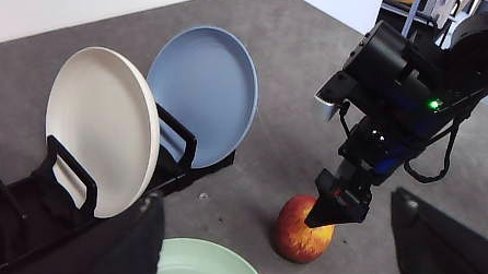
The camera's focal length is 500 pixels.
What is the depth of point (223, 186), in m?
0.696
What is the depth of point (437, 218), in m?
0.110
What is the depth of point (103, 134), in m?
0.614
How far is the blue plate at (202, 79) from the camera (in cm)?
73.2
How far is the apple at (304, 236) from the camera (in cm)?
59.8
